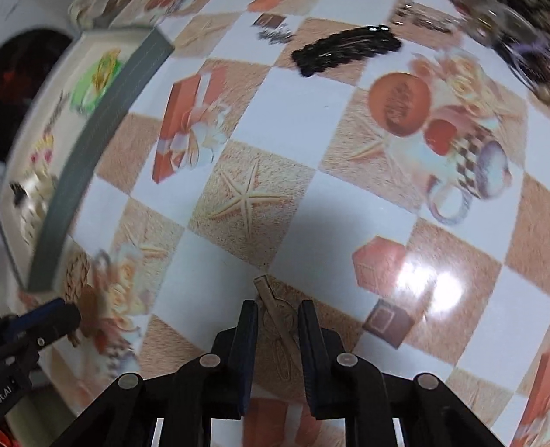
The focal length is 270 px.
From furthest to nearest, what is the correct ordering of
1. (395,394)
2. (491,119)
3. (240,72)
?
(240,72)
(491,119)
(395,394)

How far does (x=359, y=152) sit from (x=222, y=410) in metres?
0.146

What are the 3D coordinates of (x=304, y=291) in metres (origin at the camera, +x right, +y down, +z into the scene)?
(0.017, 0.038, 0.148)

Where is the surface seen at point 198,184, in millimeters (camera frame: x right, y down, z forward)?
(-52, -27, 178)

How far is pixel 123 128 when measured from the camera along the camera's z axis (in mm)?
212

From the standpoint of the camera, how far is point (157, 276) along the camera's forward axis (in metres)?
0.176

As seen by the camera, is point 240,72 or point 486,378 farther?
point 240,72

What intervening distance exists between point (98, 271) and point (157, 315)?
0.255 ft

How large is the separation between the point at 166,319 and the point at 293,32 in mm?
243

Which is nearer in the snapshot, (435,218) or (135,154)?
(435,218)

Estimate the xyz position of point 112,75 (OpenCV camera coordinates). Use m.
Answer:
(-0.165, -0.154, 0.208)

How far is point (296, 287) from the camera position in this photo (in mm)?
149

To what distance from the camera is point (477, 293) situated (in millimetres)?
120

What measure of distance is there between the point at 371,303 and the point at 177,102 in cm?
20.6

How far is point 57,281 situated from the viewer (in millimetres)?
213

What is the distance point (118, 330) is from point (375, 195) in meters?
0.215

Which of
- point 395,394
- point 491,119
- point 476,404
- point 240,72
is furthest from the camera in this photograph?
point 240,72

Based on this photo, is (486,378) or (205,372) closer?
(205,372)

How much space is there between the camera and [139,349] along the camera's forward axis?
0.565 ft

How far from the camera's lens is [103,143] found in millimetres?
208

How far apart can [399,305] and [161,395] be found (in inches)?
4.92

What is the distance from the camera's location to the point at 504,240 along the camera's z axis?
0.119 metres

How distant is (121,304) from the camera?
0.182 metres
